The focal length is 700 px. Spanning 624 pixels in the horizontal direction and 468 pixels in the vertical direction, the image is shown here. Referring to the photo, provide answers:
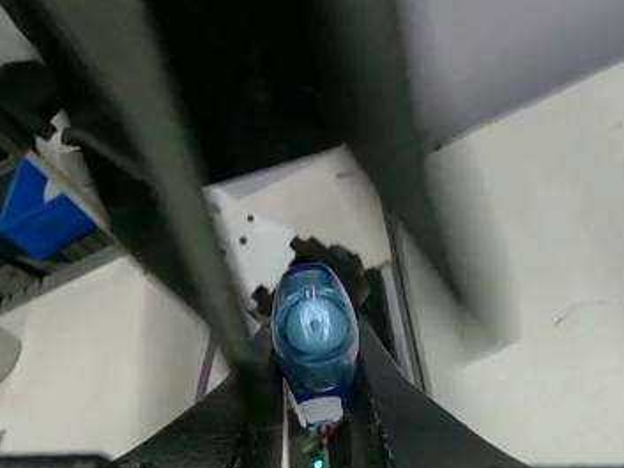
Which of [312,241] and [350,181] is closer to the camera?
[312,241]

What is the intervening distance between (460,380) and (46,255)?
0.793m

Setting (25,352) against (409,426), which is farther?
(25,352)

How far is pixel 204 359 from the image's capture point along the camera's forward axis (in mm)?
715

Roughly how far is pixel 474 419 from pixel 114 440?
1.256ft

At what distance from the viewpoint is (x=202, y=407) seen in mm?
97

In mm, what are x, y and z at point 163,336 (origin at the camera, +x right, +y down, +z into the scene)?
(-165, 114, 776)

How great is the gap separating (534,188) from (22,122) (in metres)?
0.439

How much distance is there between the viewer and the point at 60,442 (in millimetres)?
755

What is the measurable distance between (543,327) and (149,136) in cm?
50.2

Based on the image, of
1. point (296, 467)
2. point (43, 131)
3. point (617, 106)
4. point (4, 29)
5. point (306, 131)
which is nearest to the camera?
point (306, 131)

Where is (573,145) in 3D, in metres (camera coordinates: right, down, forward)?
(0.247, -0.083, 0.650)

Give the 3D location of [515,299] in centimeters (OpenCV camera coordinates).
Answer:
(17.0, 5.5, 57.8)

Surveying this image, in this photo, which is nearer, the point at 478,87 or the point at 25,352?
the point at 478,87

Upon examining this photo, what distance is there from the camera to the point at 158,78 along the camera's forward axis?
0.103 metres

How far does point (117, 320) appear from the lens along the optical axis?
84.0cm

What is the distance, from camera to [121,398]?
0.748 meters

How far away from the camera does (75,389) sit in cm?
79.8

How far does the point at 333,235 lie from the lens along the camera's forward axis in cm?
73.6

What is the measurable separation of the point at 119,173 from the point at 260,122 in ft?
0.104

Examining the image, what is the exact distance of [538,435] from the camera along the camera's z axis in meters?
0.495

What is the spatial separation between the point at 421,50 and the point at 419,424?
26.49 inches

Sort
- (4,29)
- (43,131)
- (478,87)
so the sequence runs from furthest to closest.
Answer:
(478,87), (43,131), (4,29)
